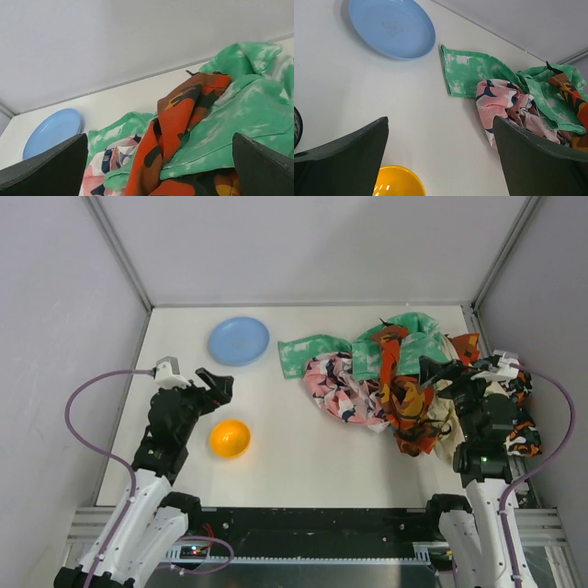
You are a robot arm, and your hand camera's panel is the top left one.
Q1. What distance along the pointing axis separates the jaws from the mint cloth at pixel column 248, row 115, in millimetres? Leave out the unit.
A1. 92

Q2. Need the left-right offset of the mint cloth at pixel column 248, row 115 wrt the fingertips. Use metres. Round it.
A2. 0.10 to the right

